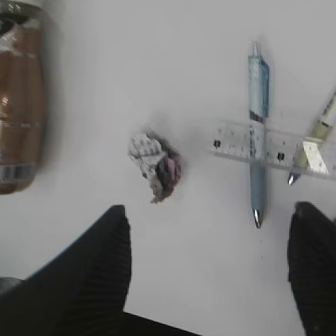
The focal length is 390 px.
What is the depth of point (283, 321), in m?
0.328
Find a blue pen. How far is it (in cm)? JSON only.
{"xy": [257, 133], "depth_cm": 30.2}
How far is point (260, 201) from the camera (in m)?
0.308
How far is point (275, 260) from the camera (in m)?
0.322
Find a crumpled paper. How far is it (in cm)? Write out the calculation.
Pixel: (155, 165)
Edge pixels: (143, 131), (172, 191)
Size in the image = sqrt((172 - 143)^2 + (191 - 131)^2) = 67 px
True size: about 5.3 cm
Depth = focal length * true size / size in the image = 390 * 5.3 / 67 = 30.9 cm
